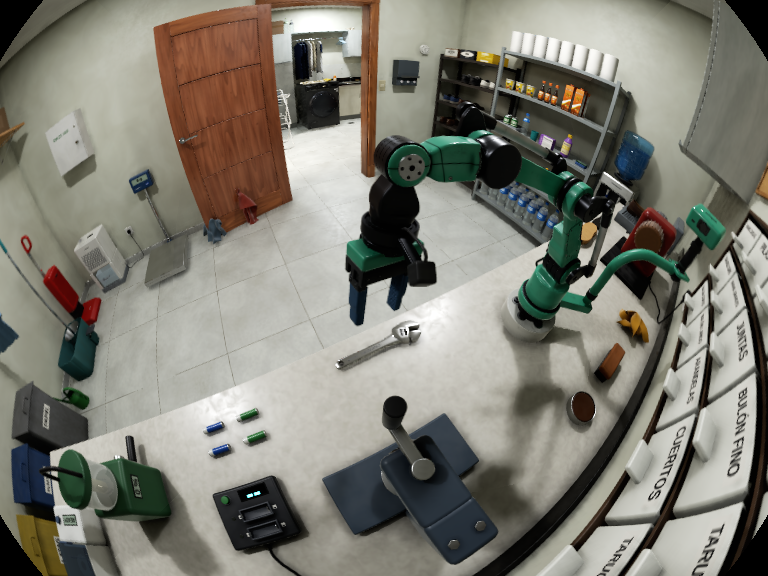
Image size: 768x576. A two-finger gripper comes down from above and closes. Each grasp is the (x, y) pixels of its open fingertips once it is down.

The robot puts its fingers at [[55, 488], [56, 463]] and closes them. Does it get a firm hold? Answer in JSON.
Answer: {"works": true}

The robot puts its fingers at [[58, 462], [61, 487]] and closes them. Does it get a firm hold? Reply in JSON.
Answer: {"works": true}

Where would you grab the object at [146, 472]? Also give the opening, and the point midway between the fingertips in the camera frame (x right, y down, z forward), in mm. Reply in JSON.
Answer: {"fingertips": [[55, 460], [57, 491]], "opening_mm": 52, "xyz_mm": [-498, 285, 96]}

